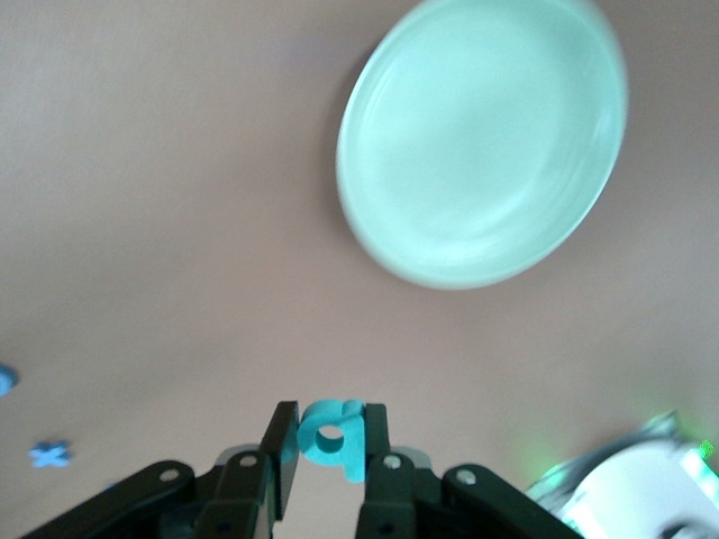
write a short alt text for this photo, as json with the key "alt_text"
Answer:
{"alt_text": "a black robot gripper holding a small teal letter-shaped piece, with a mint green plate nearby"}
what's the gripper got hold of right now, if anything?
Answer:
a small teal letter-shaped piece
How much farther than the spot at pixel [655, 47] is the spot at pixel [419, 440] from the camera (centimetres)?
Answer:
16 cm.
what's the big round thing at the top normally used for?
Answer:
it's a plate, normally used for serving or eating food.
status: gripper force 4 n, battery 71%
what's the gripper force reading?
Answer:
the gripper force is 4 n.
